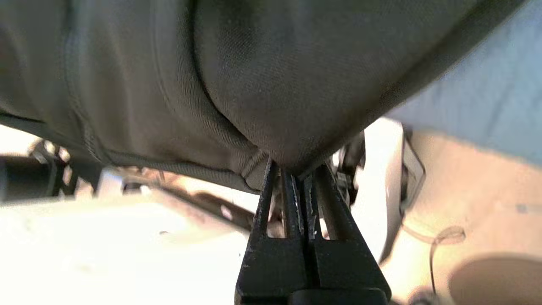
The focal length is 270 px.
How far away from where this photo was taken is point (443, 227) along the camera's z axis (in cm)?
90.6

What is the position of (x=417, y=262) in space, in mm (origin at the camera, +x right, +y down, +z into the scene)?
(544, 397, 1001)

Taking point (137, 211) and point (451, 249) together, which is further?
point (451, 249)

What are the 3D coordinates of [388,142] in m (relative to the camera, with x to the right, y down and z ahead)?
(0.296, -0.033, 0.682)

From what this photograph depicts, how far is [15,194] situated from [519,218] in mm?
1193

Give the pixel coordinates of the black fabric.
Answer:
[275, 84]

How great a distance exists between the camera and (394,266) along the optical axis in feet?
3.442

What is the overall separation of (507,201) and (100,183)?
1.040 m

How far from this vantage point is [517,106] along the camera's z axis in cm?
22.3

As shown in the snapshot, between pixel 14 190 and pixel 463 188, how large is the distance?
1.082 meters

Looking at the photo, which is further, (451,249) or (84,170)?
(451,249)

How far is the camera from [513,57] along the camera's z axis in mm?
206

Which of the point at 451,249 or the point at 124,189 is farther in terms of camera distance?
the point at 451,249

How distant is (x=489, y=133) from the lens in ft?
0.824

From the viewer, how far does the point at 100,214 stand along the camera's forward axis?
11.09 inches

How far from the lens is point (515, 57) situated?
20.5 centimetres

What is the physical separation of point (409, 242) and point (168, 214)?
36.73 inches

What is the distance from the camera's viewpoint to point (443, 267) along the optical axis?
95.7cm
